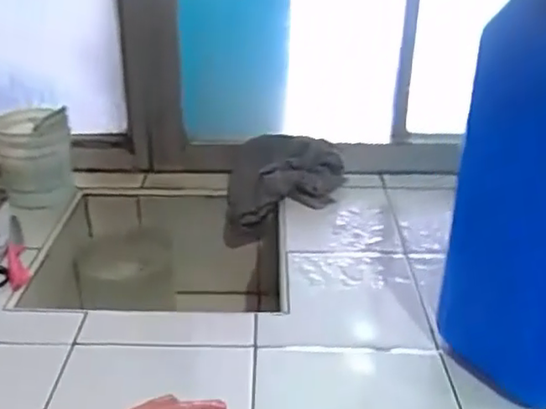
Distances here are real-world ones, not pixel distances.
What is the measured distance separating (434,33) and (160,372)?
2.619 feet

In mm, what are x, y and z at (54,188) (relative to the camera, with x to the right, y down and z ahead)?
(-335, -24, 972)

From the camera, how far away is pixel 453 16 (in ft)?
4.062

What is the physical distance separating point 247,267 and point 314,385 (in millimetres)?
430

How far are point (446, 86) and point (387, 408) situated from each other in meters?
0.844

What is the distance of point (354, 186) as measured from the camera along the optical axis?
106.4cm

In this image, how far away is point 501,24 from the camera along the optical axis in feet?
1.803

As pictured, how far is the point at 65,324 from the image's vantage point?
28.68 inches

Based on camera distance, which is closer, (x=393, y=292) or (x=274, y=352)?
(x=274, y=352)

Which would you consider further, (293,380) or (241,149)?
(241,149)

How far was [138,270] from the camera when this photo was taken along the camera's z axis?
1.006 m

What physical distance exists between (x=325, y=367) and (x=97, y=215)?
1.667 feet

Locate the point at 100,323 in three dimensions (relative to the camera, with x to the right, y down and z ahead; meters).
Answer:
(-0.202, 0.139, 0.744)

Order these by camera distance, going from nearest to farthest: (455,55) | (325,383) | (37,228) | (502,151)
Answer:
(502,151), (325,383), (37,228), (455,55)

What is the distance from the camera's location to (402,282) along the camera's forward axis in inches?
33.09

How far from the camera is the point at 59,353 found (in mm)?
712

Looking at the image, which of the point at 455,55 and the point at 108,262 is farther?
the point at 455,55

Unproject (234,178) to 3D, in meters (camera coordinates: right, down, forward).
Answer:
(-0.065, -0.045, 1.083)

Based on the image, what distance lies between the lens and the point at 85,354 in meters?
0.710

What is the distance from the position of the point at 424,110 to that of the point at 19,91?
0.771 meters

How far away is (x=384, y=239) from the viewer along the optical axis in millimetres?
948

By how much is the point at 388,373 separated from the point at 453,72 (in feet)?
2.666

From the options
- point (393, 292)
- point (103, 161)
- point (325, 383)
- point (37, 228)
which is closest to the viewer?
point (325, 383)
